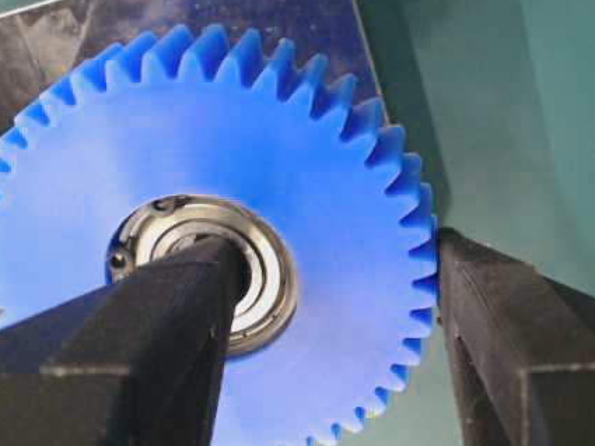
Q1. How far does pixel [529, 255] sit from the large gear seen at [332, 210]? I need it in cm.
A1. Roughly 12.1 centimeters in a straight line.

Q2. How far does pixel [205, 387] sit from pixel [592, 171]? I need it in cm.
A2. Roughly 14.8 centimeters in a straight line.

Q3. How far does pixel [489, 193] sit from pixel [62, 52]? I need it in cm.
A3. Roughly 11.7 centimeters in a straight line.

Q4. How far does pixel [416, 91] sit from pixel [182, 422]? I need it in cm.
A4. Roughly 13.6 centimeters in a straight line.

